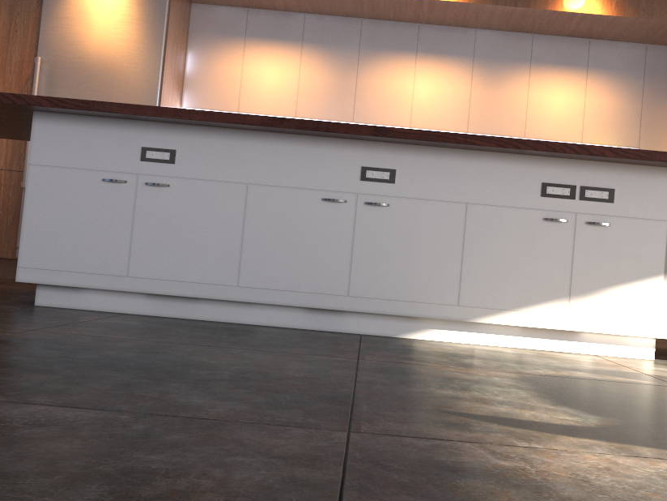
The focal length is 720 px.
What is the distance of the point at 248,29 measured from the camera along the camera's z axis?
20.1 feet

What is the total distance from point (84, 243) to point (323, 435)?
96.8 inches

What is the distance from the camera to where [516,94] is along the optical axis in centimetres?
599

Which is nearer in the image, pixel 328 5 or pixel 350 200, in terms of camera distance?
pixel 350 200

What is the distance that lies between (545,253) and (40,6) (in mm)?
4420

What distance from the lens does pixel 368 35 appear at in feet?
19.9

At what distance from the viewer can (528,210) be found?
3.32 metres

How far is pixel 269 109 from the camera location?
20.0 ft

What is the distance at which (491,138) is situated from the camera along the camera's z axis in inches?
127

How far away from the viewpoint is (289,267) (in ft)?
11.0

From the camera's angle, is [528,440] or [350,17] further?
[350,17]

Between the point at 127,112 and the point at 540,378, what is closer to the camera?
the point at 540,378

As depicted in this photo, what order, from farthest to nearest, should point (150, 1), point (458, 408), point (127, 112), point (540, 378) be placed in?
point (150, 1) > point (127, 112) > point (540, 378) > point (458, 408)

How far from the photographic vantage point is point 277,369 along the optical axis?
2037mm

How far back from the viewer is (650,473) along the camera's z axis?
1176mm

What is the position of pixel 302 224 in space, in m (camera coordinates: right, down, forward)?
(-0.14, -0.12, 3.37)

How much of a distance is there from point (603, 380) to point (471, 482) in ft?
4.98

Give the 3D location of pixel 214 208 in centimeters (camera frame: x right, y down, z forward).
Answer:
(-56, -20, 339)

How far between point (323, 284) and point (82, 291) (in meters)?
1.15

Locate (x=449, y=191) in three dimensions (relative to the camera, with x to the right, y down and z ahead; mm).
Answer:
(546, -276, 3341)

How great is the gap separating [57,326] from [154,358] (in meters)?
0.80

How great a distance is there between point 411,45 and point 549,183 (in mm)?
3097

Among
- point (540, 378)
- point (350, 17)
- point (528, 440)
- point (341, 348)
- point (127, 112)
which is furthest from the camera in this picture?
point (350, 17)
